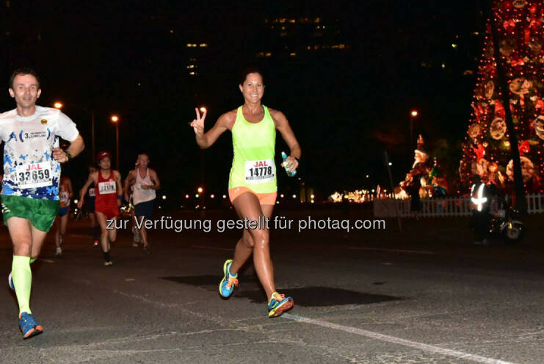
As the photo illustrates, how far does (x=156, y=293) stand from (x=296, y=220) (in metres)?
26.6

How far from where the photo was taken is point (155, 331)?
7.13 meters

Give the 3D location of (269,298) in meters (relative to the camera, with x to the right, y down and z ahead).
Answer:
(-0.03, 1.02, 7.54)

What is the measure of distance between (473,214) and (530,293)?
1080 centimetres

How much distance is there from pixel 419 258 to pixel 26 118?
8.89 metres

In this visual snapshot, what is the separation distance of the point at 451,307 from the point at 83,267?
764cm

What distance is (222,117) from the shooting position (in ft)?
26.1

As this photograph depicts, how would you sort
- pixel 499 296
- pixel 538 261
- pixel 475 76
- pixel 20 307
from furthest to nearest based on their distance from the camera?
pixel 475 76, pixel 538 261, pixel 499 296, pixel 20 307

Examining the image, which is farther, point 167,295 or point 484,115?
point 484,115

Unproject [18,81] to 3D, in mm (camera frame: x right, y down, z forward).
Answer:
(-2132, -846, 7114)

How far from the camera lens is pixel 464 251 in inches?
670

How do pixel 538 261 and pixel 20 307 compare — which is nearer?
pixel 20 307

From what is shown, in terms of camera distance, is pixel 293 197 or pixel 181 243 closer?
pixel 181 243

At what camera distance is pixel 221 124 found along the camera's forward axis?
26.5 ft

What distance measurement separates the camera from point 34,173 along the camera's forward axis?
7.05m

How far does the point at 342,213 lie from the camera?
3755cm

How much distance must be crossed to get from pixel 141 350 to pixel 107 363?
495mm

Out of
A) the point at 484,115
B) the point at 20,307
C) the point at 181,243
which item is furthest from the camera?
the point at 484,115

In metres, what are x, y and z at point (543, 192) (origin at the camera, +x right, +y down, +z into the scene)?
(9.83, 0.37, 31.09)

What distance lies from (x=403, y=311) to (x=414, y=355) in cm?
216

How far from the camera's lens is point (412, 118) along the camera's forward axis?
164 ft

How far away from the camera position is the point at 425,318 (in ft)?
24.5

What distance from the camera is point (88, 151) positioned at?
59.0m
